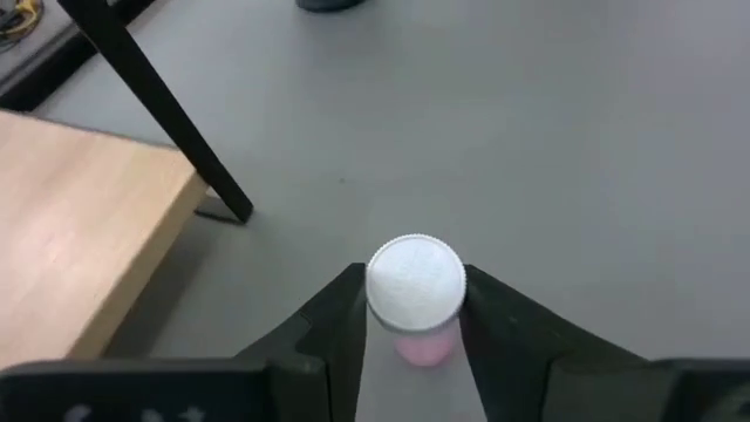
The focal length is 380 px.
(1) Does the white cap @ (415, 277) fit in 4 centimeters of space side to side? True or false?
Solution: true
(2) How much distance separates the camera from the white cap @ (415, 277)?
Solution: Along the camera's viewing axis, the white cap @ (415, 277) is 9.4 centimeters out.
